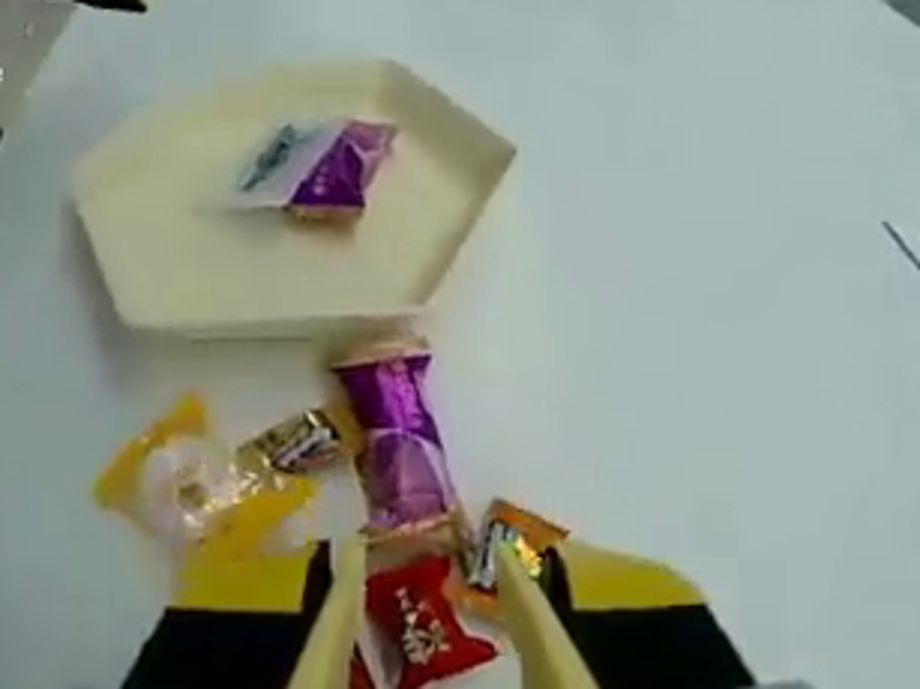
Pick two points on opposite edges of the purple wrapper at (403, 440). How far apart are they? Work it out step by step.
True size ~ 2.7 cm
Edge pixels: (363, 448), (440, 433)
Apparent size = sqrt((440 - 363)**2 + (448 - 433)**2) = 78 px
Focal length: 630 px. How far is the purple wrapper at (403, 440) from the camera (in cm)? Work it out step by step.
Depth = focal length * true size / apparent size = 630 * 2.7 / 78 = 21.8 cm
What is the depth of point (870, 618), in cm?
17.6
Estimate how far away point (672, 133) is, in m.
0.399
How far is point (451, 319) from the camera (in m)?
0.271
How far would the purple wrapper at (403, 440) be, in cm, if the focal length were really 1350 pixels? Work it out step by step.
Depth = focal length * true size / apparent size = 1350 * 2.7 / 78 = 46.7 cm
